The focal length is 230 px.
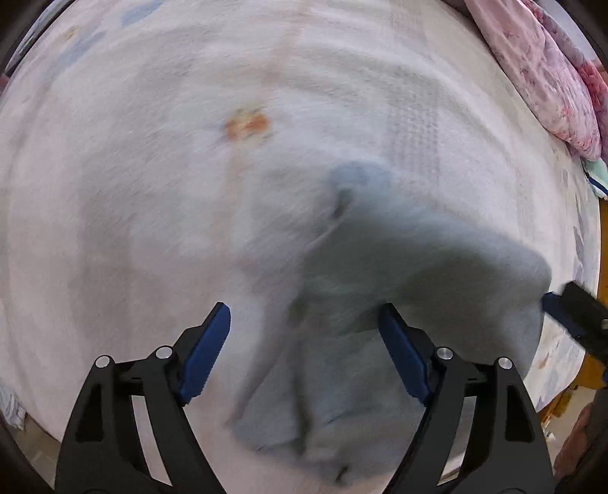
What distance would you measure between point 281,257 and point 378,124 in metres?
0.13

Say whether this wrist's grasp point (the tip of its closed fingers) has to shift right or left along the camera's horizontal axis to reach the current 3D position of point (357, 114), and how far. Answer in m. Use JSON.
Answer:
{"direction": "right", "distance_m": 0.041}

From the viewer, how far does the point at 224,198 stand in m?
0.14

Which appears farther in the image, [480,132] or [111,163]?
[480,132]

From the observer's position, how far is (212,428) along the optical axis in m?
0.13

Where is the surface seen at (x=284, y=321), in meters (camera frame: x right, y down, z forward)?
(-0.013, 0.047, 0.142)

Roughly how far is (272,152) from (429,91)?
17.4 cm

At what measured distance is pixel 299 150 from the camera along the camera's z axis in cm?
14.8

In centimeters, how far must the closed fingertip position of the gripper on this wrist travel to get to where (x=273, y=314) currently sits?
2.3

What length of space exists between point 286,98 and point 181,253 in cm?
13.2

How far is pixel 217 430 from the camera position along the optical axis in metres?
0.13

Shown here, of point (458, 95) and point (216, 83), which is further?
point (458, 95)

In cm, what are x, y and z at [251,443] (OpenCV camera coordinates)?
(-4.2, 15.6, 13.2)

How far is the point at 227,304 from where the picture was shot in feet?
0.45

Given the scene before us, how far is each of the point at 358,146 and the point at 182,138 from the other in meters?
0.13

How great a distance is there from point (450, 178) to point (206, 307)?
21.2cm

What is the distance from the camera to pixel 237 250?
0.14 m

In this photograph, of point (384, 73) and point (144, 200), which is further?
point (384, 73)

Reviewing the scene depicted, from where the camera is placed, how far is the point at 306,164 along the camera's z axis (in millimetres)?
148

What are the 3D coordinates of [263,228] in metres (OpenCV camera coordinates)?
(-0.025, -0.011, 0.142)

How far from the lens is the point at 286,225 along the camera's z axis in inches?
5.64

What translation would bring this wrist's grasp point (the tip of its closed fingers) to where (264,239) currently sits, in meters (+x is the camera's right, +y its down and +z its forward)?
(-0.024, -0.039, 0.011)

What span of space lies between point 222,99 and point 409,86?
0.552ft

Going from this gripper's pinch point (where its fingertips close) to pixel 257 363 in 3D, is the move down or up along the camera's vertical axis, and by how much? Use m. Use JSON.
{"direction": "down", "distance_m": 0.043}

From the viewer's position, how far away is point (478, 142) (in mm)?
176
